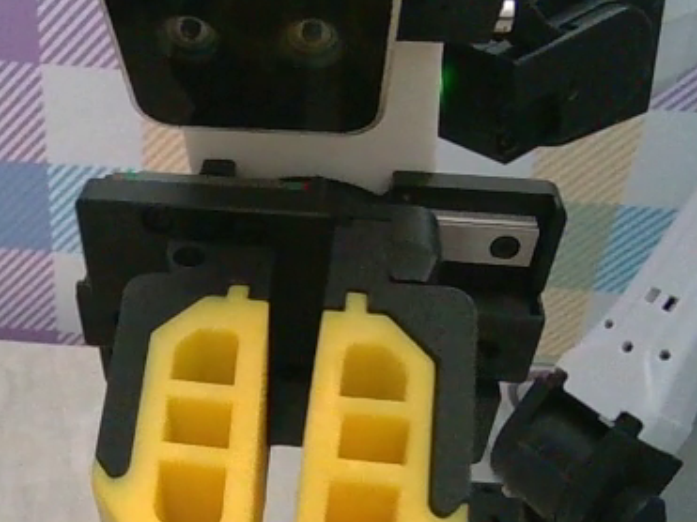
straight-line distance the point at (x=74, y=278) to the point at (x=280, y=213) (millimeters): 622
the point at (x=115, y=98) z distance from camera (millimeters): 641
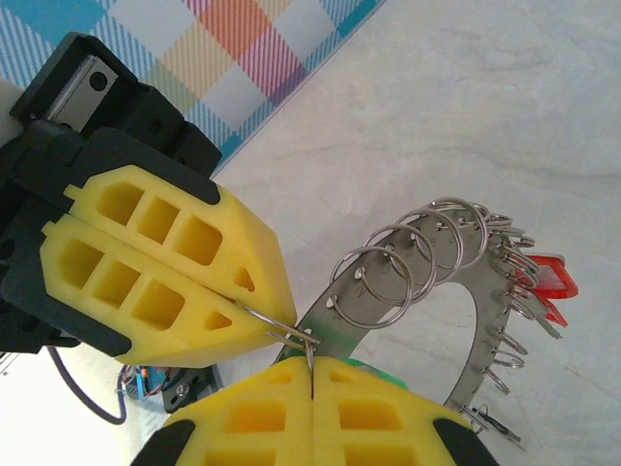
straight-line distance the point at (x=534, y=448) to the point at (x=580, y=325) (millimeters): 85
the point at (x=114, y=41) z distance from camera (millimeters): 551
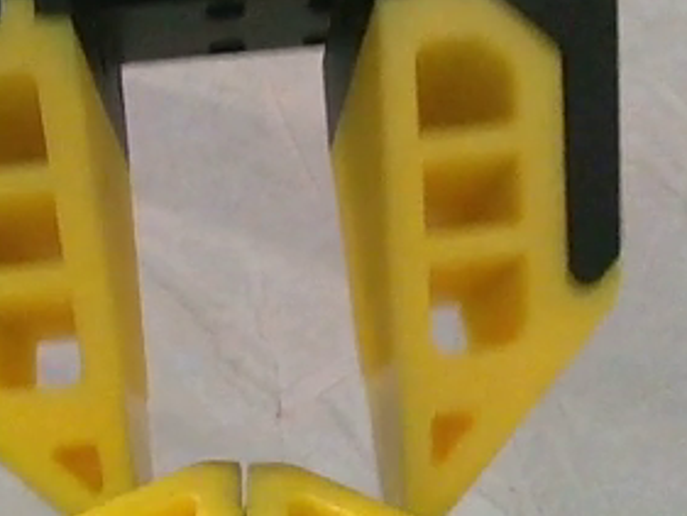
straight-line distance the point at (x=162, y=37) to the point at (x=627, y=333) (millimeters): 313
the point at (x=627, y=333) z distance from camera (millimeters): 414
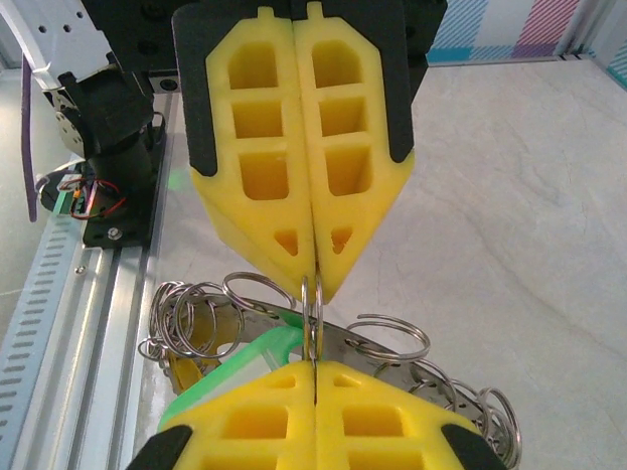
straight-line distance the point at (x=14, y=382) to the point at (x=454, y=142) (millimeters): 553
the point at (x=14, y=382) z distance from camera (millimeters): 328
